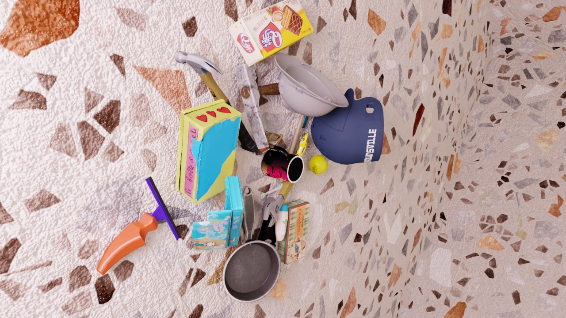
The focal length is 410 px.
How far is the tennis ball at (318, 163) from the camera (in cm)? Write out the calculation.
Edges: (318, 154), (318, 174)
Actual size parallel to the image plane: about 6.7 cm
Size in the image = 174 - 154 = 20 px
Depth = focal length * actual size / size in the image = 410 * 6.7 / 20 = 137.3 cm
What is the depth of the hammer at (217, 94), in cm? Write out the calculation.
Edges: (180, 51), (256, 152)
Actual size parallel to the image plane: about 30.7 cm
Size in the image = sqrt((256 - 180)^2 + (152 - 51)^2) = 126 px
Depth = focal length * actual size / size in the image = 410 * 30.7 / 126 = 99.9 cm
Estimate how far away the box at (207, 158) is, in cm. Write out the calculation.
Edges: (211, 102), (204, 201)
Actual size parallel to the image plane: about 22.8 cm
Size in the image = sqrt((211 - 204)^2 + (201 - 102)^2) = 99 px
Depth = focal length * actual size / size in the image = 410 * 22.8 / 99 = 94.4 cm
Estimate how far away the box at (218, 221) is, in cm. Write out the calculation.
Edges: (226, 177), (226, 247)
Actual size parallel to the image plane: about 17.4 cm
Size in the image = 247 - 177 = 70 px
Depth = focal length * actual size / size in the image = 410 * 17.4 / 70 = 101.9 cm
